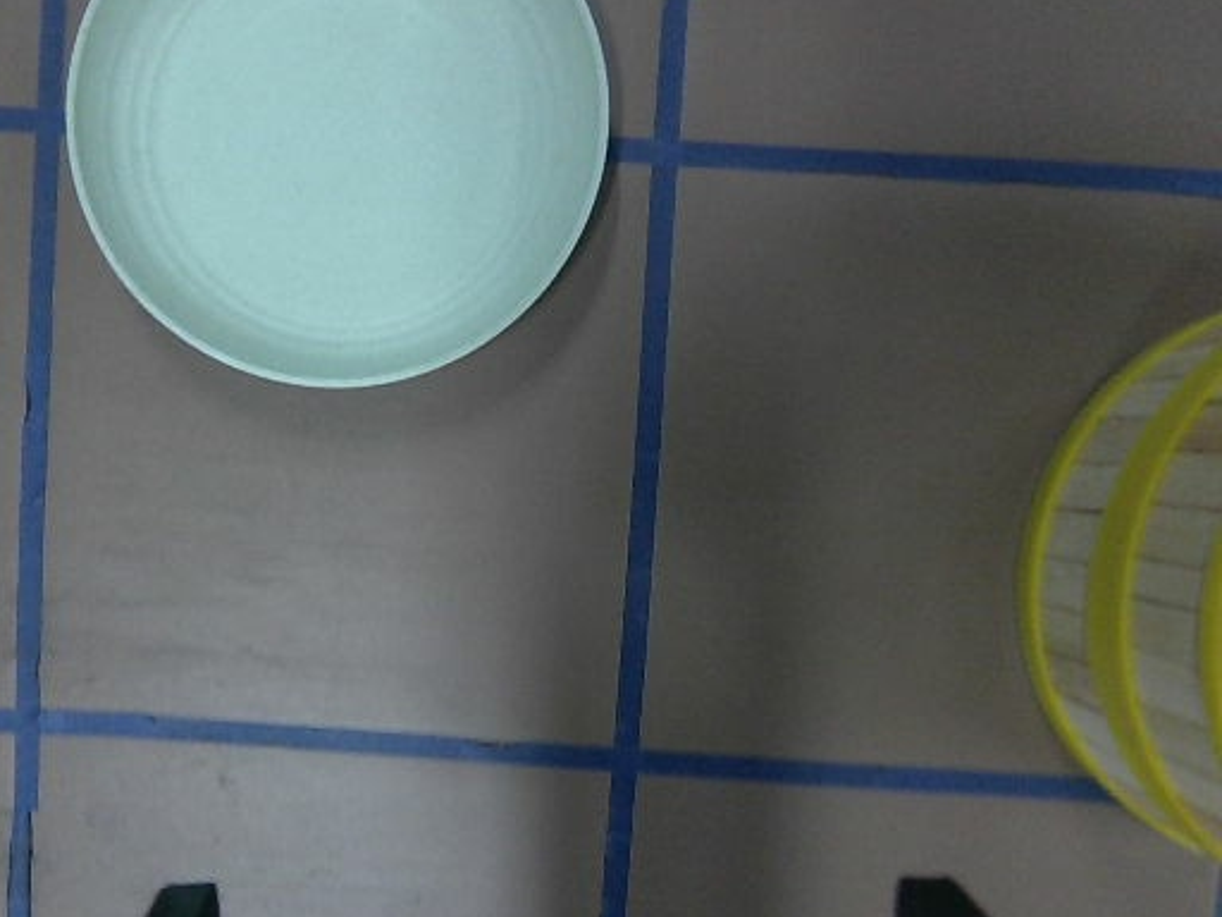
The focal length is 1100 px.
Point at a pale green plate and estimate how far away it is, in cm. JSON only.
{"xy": [340, 134], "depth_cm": 43.0}
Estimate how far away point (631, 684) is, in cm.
43.9
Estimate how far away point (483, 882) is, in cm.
44.6
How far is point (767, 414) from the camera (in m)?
0.432
